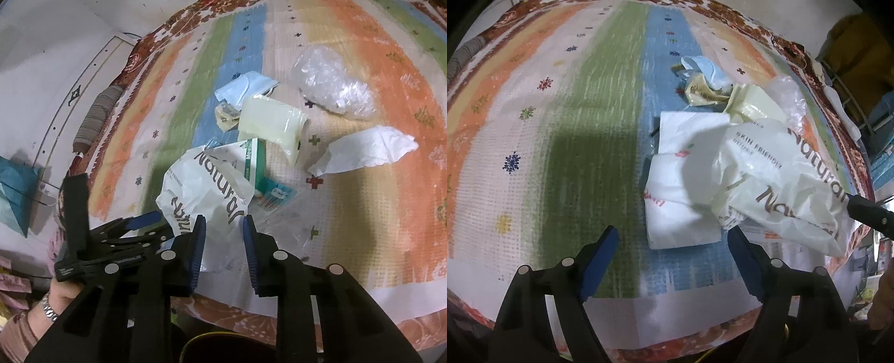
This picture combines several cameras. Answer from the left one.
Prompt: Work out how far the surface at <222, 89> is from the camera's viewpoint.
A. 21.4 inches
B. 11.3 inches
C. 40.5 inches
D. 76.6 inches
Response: B

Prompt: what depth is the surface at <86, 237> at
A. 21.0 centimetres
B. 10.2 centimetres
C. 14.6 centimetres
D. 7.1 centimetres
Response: C

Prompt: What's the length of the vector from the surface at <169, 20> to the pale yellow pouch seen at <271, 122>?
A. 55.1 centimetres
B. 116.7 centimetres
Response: B

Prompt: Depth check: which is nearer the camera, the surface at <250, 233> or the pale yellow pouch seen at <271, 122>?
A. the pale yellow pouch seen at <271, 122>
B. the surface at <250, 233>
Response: B

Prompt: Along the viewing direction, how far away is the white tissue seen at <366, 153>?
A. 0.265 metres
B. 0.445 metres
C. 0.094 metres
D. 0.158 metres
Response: D

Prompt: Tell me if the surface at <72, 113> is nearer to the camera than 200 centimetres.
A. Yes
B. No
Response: A

